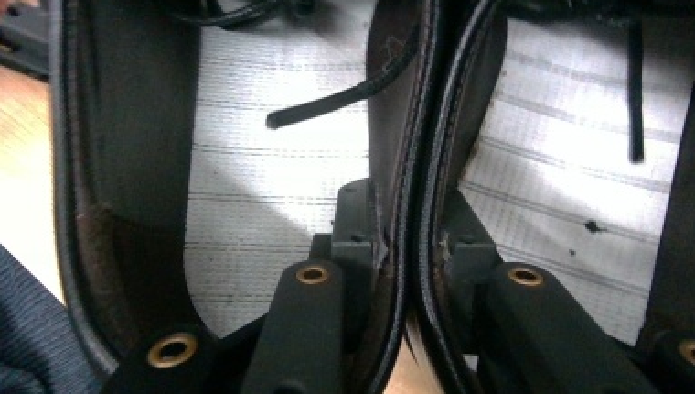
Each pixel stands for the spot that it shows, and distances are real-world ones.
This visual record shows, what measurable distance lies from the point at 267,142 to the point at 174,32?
0.175ft

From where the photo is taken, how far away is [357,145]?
16.7 centimetres

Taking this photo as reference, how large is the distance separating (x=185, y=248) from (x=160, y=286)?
0.139ft

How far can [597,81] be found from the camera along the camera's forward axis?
161mm

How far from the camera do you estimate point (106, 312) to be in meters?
0.084

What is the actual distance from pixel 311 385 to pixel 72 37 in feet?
0.281

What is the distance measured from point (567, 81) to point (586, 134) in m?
0.023

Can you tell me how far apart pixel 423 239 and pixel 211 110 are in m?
0.128

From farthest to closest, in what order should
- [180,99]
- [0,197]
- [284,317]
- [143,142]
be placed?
[0,197] → [180,99] → [143,142] → [284,317]

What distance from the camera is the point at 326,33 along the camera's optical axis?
17.1 centimetres

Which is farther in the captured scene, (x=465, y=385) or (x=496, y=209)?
(x=496, y=209)

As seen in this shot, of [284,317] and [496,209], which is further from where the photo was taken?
[496,209]

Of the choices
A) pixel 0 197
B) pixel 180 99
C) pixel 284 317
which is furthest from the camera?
pixel 0 197

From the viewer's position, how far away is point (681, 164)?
0.154 metres

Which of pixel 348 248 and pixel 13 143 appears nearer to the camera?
pixel 348 248

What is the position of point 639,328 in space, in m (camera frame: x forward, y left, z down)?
(0.145, -0.109, 0.049)

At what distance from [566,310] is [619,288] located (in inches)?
4.48

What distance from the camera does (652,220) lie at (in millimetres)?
155

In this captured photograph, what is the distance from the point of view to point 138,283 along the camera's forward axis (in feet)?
0.330

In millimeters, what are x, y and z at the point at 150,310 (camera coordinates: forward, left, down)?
(102, 50, 29)

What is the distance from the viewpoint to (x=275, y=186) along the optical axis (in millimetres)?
169

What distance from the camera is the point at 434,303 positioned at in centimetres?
7.5

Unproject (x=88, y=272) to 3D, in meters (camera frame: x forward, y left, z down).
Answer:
(0.084, 0.054, 0.016)
